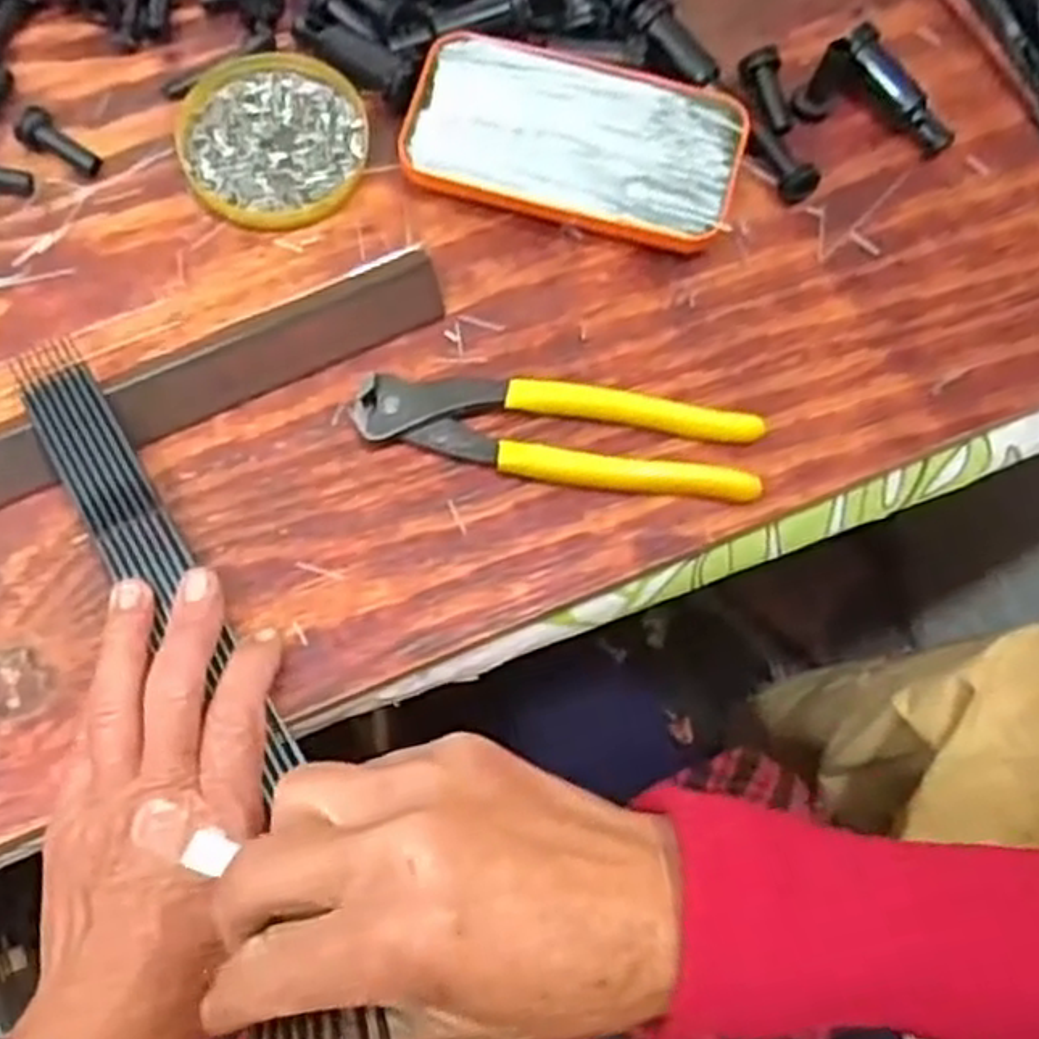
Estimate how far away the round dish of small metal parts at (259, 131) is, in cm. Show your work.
Edges: (174, 141), (369, 141)
Physical size parallel to the image plane: about 8.7 cm
Size in the image = 369 - 174 = 195 px
Focal length: about 1070 px
Depth = focal length * physical size / size in the image = 1070 * 8.7 / 195 = 47.7 cm
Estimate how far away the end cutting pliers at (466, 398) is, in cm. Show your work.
Edges: (350, 418), (759, 478)
Physical size parallel to the image plane: about 17.1 cm
Size in the image = sqrt((759 - 350)^2 + (478 - 418)^2) = 413 px
Depth = focal length * physical size / size in the image = 1070 * 17.1 / 413 = 44.3 cm
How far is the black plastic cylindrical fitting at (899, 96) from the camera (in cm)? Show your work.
Edges: (849, 32), (941, 152)
Physical size parallel to the image plane: about 6.8 cm
Size in the image = sqrt((941 - 849)^2 + (152 - 32)^2) = 151 px
Depth = focal length * physical size / size in the image = 1070 * 6.8 / 151 = 48.2 cm
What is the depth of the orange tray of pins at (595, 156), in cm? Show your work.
Edges: (411, 98), (737, 180)
Physical size parallel to the image plane: about 14.9 cm
Size in the image = sqrt((737 - 411)^2 + (180 - 98)^2) = 336 px
Depth = focal length * physical size / size in the image = 1070 * 14.9 / 336 = 47.4 cm
